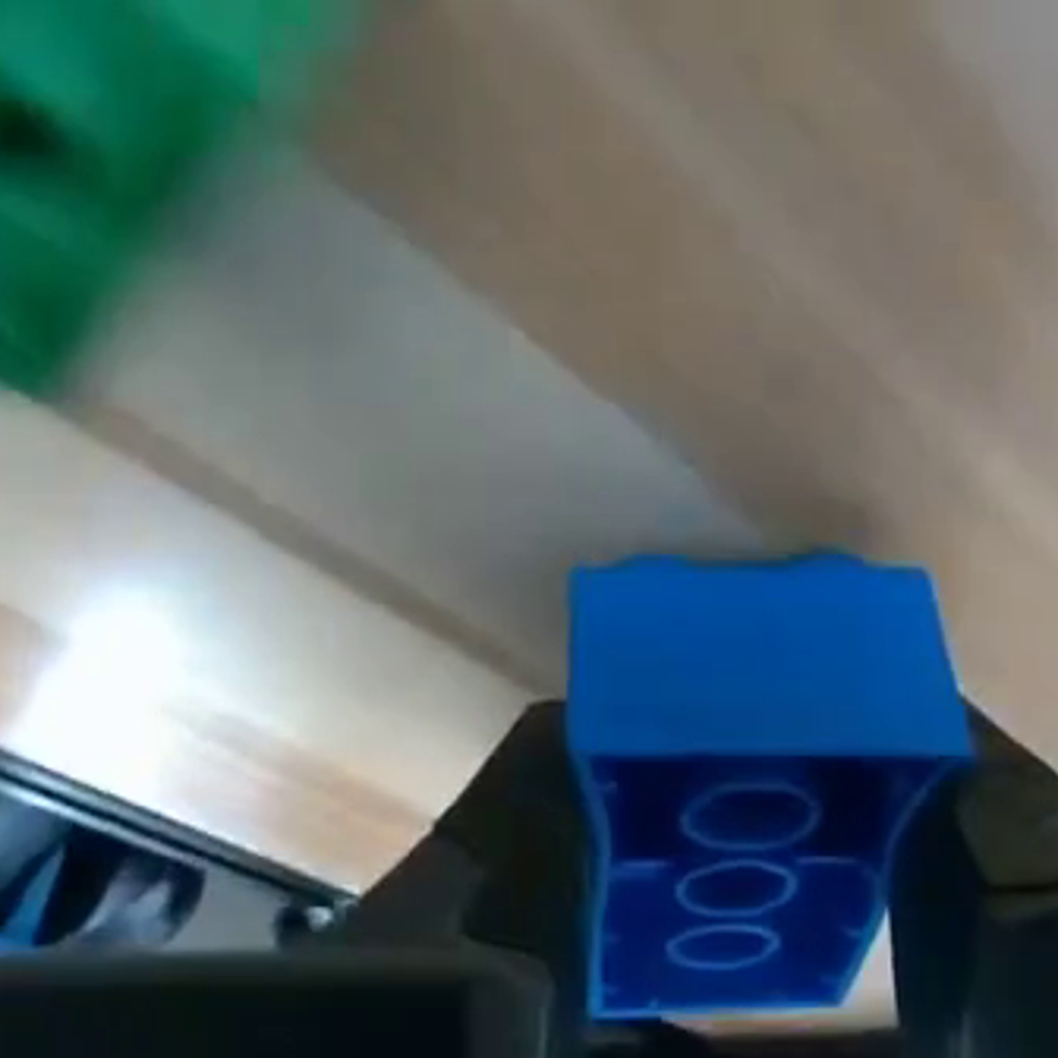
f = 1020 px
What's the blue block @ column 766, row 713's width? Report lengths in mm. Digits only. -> 30
